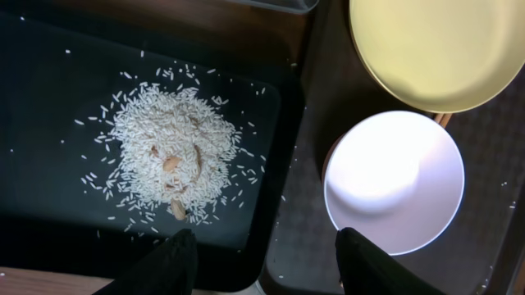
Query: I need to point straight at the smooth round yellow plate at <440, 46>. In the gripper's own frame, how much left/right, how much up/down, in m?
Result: It's 0.169m to the right and 0.049m up in the gripper's frame.
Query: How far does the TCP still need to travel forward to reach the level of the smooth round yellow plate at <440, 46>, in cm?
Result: Still 20.1cm.
